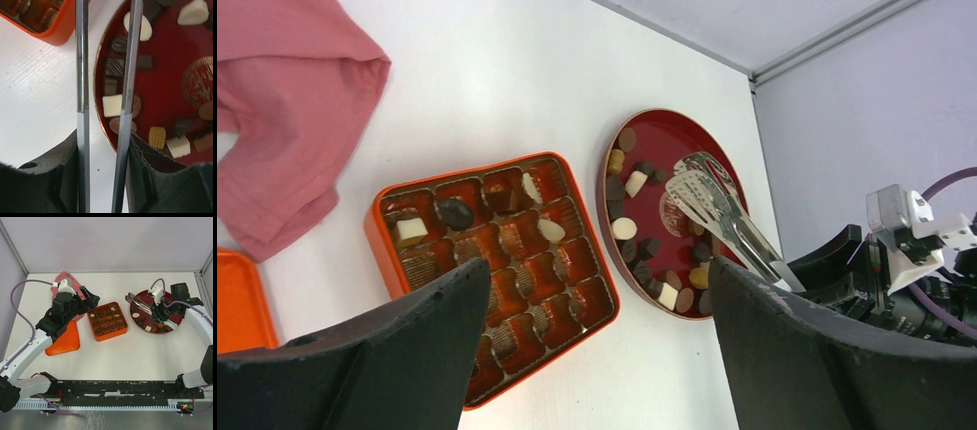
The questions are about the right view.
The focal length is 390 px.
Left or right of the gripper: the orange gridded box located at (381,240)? From what I can see, left.
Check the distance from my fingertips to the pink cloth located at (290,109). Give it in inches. I'd put it at 10.3 in.
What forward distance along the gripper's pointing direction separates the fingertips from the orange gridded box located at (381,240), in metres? Approximately 0.087 m.
